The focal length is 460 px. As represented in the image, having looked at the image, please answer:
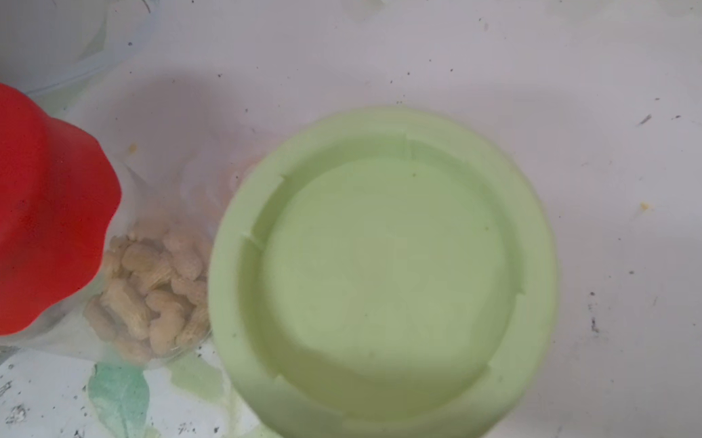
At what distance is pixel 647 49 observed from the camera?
0.884 ft

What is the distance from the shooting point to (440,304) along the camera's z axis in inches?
3.96

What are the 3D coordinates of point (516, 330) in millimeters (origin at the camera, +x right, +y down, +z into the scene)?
(35, 22, 92)

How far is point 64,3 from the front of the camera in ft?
1.128

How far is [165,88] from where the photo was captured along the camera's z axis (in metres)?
0.305

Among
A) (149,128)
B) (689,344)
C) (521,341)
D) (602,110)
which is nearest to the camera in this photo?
(521,341)

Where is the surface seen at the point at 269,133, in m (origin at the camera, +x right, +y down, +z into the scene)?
(-0.049, -0.047, 0.282)

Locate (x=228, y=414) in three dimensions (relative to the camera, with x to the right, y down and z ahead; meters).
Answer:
(-0.060, 0.091, 0.224)

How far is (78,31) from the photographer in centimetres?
33.2

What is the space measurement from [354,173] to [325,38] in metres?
0.214

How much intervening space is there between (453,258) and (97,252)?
113mm

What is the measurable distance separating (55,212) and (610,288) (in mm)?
235

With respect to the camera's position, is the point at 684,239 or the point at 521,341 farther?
the point at 684,239

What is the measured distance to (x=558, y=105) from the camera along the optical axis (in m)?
0.264

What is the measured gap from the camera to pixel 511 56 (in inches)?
11.04

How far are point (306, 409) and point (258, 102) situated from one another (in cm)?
22.9

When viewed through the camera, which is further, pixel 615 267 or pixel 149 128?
pixel 149 128

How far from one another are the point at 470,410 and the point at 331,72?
0.241 m

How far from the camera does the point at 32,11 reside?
1.131 ft

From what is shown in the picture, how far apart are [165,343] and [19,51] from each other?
0.782ft

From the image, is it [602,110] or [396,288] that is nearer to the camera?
[396,288]

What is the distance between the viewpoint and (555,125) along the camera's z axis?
0.259 meters

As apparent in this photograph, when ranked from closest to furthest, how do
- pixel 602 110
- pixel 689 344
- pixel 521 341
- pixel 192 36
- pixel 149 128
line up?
pixel 521 341 → pixel 689 344 → pixel 602 110 → pixel 149 128 → pixel 192 36
